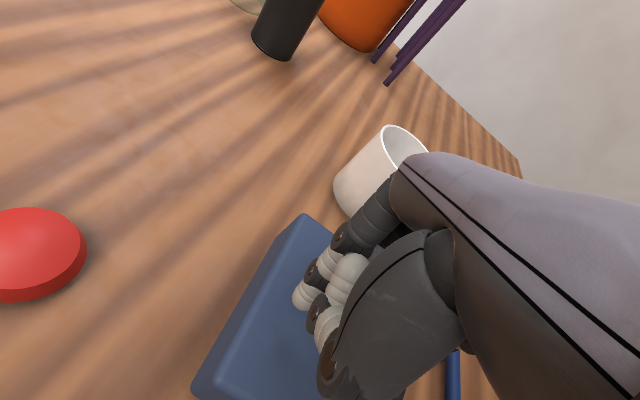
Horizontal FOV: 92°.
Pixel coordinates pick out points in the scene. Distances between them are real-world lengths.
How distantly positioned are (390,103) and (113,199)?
21.06 inches

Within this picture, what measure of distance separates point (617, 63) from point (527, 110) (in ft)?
0.919

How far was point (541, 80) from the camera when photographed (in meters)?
1.151

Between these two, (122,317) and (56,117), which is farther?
(56,117)

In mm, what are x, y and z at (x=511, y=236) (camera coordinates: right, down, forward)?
(36, 7, 57)

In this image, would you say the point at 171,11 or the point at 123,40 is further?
the point at 171,11

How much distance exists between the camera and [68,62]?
0.277m

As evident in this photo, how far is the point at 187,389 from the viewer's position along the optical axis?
0.203 metres

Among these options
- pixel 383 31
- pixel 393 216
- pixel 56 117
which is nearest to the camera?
pixel 393 216

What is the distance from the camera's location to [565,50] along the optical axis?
107.4 centimetres

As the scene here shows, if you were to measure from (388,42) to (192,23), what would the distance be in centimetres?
41.5

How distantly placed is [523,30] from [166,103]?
1.254 m

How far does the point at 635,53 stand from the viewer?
1022 mm

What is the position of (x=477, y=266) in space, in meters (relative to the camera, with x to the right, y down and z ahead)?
(0.030, 0.013, 0.059)

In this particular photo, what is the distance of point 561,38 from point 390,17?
828 mm

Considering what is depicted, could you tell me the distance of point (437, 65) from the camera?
1.228 m

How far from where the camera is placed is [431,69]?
1.244 metres

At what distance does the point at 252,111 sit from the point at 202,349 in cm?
27.0

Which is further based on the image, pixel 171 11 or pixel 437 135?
pixel 437 135

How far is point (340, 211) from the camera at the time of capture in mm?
377

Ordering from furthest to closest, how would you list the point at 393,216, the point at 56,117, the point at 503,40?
the point at 503,40 → the point at 56,117 → the point at 393,216

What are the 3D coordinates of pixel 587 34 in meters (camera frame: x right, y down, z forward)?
(0.893, -0.552, 1.029)

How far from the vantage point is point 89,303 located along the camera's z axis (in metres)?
0.198
